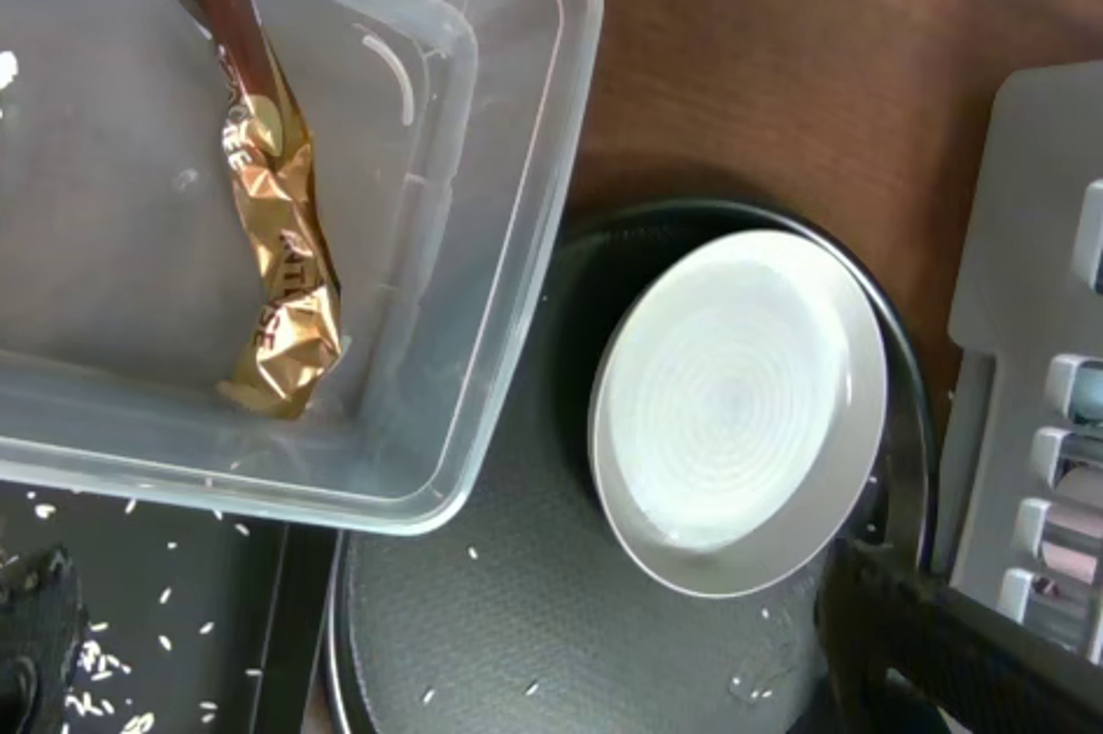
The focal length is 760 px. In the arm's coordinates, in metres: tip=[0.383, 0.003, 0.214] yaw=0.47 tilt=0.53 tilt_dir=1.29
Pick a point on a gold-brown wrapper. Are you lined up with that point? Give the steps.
Gold-brown wrapper: at (292, 353)
Going straight down, the gripper lands at: (254, 367)
Offset right in the picture ≈ 0.013 m
Offset up in the picture ≈ 0.006 m
Picture right, in the arm's axes = (cos(yaw), sin(yaw)) = (cos(0.47), sin(0.47)) = (0.892, 0.453)
Picture up, in the arm's axes = (-sin(yaw), cos(yaw)) = (-0.453, 0.892)
Move = offset right × picture right + offset up × picture up = 0.013 × (0.892, 0.453) + 0.006 × (-0.453, 0.892) = (0.009, 0.011) m
Target = tip + move = (0.383, 0.003) + (0.009, 0.011) = (0.392, 0.014) m
Length of the move = √(0.009² + 0.011²) = 0.014 m
Lined up (within 0.02 m)? 0.014 < 0.02, so yes
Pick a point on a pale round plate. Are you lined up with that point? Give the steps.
Pale round plate: at (738, 408)
Going straight down, the gripper lands at: (254, 367)
Offset right in the picture ≈ 0.251 m
Offset up in the picture ≈ -0.039 m
Picture right, in the arm's axes = (cos(yaw), sin(yaw)) = (cos(0.47), sin(0.47)) = (0.892, 0.453)
Picture up, in the arm's axes = (-sin(yaw), cos(yaw)) = (-0.453, 0.892)
Move = offset right × picture right + offset up × picture up = 0.251 × (0.892, 0.453) + (-0.039) × (-0.453, 0.892) = (0.242, 0.079) m
Target = tip + move = (0.383, 0.003) + (0.242, 0.079) = (0.625, 0.082) m
Length of the move = √(0.242² + 0.079²) = 0.255 m
Lined up (within 0.02 m)? 0.255 ≥ 0.02, so no
